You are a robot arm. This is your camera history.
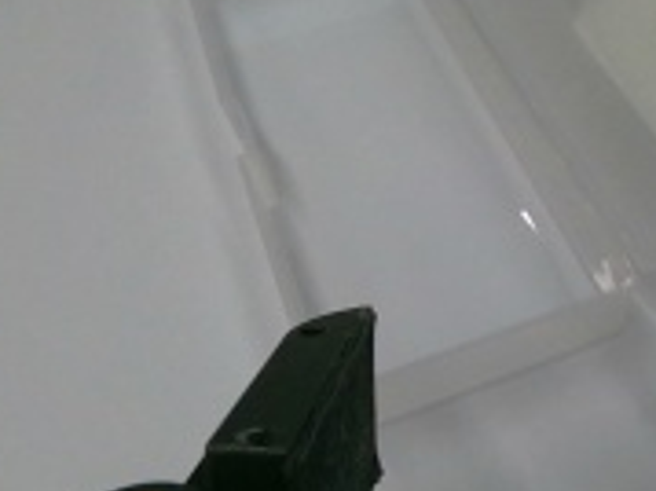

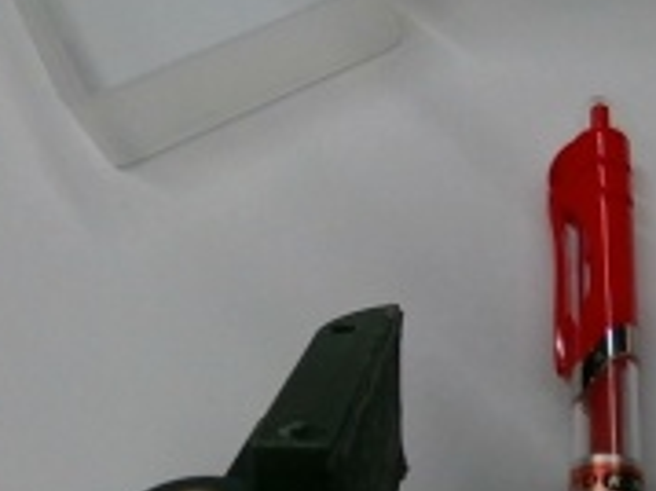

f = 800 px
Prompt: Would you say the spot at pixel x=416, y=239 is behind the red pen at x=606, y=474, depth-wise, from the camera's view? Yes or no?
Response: Yes.

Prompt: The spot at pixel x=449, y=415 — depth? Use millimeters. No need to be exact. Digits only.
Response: 136

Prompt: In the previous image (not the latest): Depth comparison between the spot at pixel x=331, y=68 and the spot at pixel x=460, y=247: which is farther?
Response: spot at pixel x=331, y=68

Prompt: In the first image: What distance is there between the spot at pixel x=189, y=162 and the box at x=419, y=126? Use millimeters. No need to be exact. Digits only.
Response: 66

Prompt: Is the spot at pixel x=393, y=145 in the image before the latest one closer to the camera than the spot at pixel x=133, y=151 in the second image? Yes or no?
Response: No.

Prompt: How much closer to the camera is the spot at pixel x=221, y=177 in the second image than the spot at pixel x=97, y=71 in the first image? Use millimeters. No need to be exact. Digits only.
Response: 96

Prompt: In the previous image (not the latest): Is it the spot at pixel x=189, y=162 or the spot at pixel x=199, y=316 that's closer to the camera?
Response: spot at pixel x=199, y=316

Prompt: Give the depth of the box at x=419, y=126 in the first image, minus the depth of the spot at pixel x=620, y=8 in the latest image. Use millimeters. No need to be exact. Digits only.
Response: 47

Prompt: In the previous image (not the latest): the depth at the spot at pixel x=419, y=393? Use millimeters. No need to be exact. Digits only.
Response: 170

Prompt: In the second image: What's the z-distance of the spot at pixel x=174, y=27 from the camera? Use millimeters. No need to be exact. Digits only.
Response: 204

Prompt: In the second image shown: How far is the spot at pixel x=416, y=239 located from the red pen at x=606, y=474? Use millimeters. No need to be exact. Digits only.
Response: 60

